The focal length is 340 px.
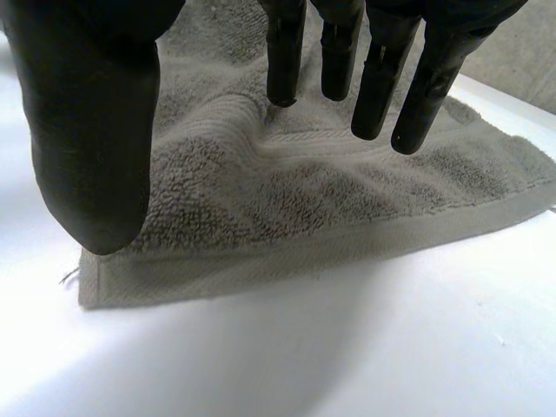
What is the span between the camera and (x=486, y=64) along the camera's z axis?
2.096ft

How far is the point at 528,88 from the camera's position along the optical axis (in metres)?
0.600

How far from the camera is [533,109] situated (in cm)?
58.0

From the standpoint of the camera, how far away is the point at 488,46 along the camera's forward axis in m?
0.628

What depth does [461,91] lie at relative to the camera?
0.572 meters

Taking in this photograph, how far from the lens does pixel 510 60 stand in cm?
61.0

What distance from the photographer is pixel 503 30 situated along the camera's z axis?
608mm
